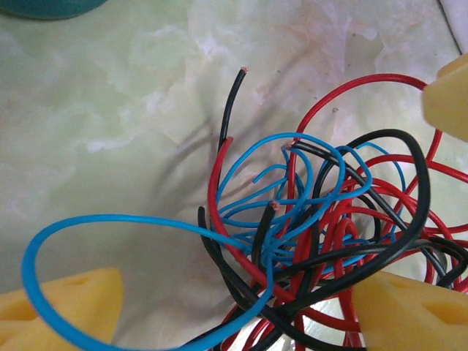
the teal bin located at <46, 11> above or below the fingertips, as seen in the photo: above
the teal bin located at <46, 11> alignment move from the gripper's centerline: left 8.3 cm, then up 7.4 cm
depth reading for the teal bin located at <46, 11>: 12.2 cm
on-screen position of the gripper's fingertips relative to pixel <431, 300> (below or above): above
